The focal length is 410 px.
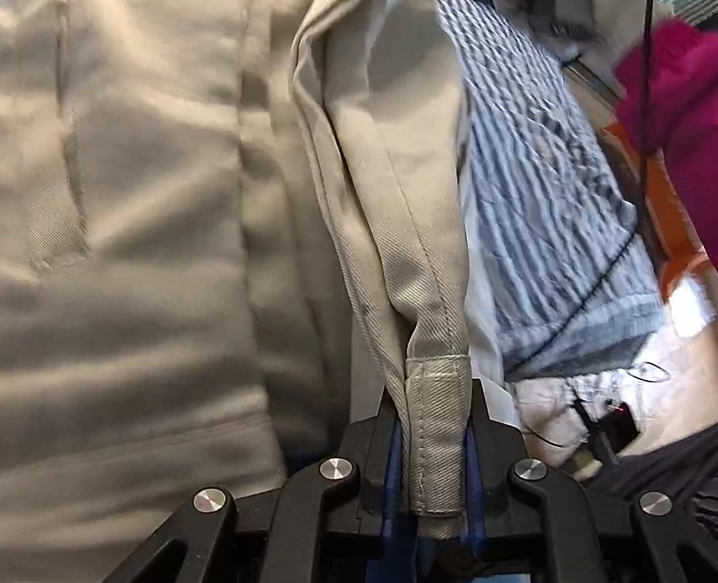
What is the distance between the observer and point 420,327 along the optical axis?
0.332 ft

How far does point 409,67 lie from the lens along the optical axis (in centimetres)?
13.7

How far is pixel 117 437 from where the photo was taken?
0.342 feet

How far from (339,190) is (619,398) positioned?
3.883 feet

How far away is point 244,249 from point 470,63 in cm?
35.4

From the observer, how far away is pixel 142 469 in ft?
0.346

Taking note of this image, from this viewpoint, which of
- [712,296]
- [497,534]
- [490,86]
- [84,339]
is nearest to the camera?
[497,534]

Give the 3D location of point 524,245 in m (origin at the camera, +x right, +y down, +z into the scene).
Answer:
(0.133, -0.037, 0.309)

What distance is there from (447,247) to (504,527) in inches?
2.80

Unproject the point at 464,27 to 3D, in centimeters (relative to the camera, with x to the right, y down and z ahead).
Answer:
(11.4, -32.1, 40.8)

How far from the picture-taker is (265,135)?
0.169 metres

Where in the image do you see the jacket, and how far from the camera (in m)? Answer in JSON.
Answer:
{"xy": [95, 185], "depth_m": 0.123}

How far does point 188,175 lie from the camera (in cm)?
14.4

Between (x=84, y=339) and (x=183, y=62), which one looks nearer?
(x=84, y=339)

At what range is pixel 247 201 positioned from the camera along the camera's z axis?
157 millimetres

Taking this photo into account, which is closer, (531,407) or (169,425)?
(169,425)

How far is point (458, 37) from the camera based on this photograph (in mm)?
384

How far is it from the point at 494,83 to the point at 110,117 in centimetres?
39.1
